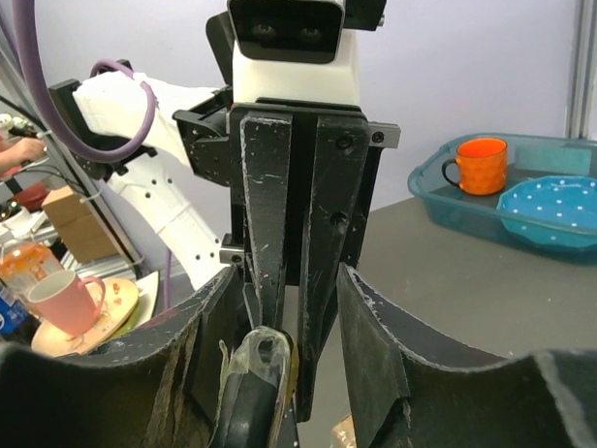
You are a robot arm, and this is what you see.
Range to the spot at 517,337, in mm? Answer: Close to 488 mm.
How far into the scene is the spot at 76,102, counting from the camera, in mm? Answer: The camera is 392 mm from the spot at 76,102.
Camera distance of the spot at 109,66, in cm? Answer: 41.1 cm from the camera.
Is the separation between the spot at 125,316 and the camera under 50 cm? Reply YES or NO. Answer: NO
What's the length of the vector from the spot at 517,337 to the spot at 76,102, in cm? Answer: My estimate is 59.2 cm.
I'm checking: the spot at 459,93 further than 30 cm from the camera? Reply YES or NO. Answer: YES
